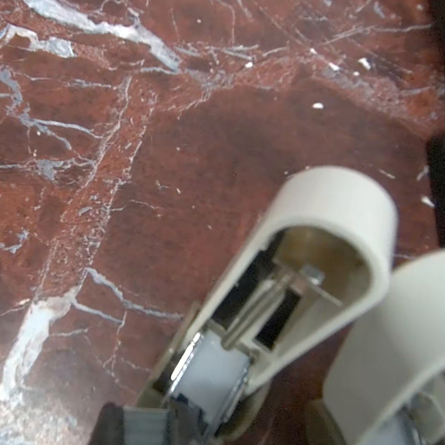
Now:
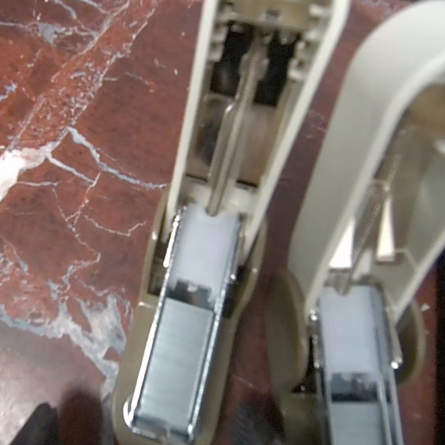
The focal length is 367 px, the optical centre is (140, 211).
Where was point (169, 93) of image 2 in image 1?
[176, 214]
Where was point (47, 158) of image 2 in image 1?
[73, 304]
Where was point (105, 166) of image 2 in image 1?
[129, 303]
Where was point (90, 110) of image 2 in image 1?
[104, 246]
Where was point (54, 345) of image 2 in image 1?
out of view
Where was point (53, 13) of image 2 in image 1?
[48, 147]
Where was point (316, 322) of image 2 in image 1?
out of view
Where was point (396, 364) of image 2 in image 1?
out of view
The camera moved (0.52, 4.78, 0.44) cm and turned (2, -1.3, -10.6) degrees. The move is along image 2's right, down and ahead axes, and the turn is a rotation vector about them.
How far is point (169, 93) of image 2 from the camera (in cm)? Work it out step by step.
Match in image 1: (176, 214)
Lens distortion: small, but non-square pixels can throw off triangulation
Depth by eye ≈ 13.0 cm
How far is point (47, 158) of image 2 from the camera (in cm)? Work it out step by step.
Match in image 1: (73, 304)
Lens distortion: small, but non-square pixels can throw off triangulation
Depth by eye ≈ 12.5 cm
